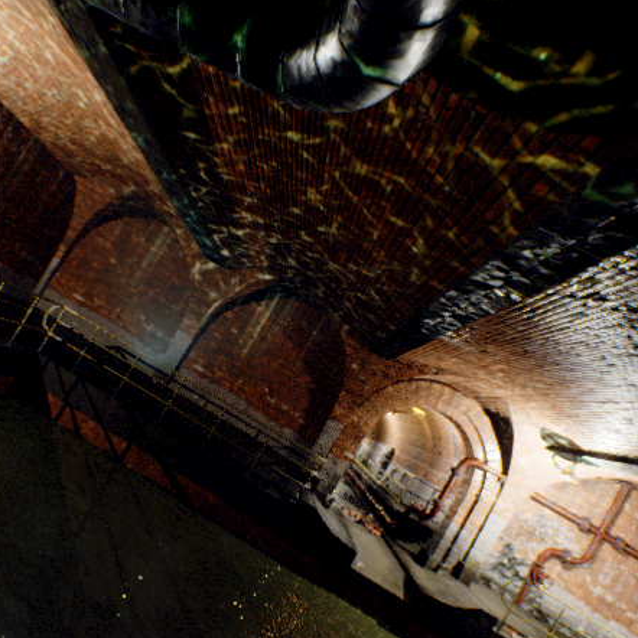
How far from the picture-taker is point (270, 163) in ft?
21.2

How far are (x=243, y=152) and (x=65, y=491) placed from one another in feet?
29.3

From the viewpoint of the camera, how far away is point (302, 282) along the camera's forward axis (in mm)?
11496

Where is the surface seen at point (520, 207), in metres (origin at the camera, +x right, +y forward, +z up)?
(1.63, 4.14, 0.90)

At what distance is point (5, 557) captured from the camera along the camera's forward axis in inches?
378

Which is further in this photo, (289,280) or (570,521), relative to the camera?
(570,521)

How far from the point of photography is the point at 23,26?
6.52 metres

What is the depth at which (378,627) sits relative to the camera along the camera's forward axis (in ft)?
33.4

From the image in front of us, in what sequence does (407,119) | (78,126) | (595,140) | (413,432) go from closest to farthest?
1. (595,140)
2. (407,119)
3. (78,126)
4. (413,432)

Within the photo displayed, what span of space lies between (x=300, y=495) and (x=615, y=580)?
29.3 feet

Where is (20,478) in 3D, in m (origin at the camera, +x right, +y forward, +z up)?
(-7.24, 10.15, -3.86)

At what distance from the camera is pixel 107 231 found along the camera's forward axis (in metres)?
13.7

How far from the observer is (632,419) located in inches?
315

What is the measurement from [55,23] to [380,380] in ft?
32.8

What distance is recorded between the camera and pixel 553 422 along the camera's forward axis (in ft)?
34.8

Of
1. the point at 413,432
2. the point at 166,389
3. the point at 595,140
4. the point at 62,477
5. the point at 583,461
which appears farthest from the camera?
the point at 413,432

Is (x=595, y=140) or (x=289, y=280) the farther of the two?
(x=289, y=280)

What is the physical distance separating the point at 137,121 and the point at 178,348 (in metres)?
7.79

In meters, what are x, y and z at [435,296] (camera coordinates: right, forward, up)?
(1.60, 6.84, 0.28)

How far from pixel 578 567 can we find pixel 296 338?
9.82m

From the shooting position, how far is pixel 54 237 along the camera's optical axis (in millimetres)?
12860

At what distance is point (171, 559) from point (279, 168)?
892cm

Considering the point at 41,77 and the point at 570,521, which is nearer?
the point at 41,77
